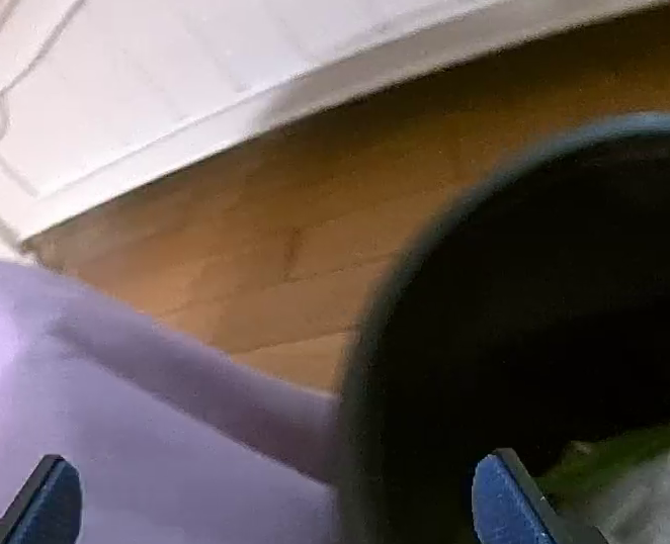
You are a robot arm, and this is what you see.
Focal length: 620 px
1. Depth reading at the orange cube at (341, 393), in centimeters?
Orange cube not found
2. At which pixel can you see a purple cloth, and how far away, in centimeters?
(114, 445), 19.6cm
